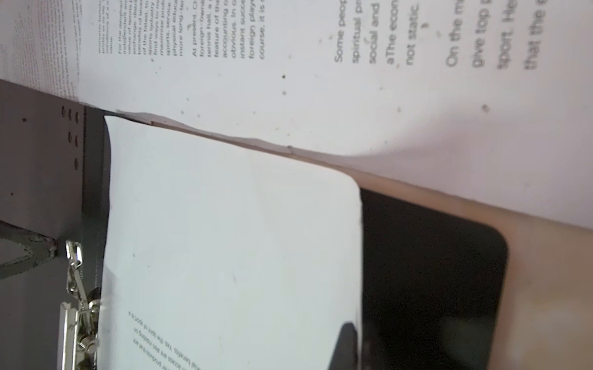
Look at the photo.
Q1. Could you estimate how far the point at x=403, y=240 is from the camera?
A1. Approximately 0.096 metres.

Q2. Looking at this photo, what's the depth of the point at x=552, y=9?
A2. Maybe 0.065 metres.

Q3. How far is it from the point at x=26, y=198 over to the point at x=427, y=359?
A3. About 0.354 metres, straight-line.

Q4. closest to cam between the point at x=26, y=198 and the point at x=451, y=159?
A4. the point at x=451, y=159

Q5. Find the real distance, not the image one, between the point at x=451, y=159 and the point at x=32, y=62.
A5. Straight line: 0.362 metres.

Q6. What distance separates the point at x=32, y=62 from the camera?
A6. About 0.319 metres.

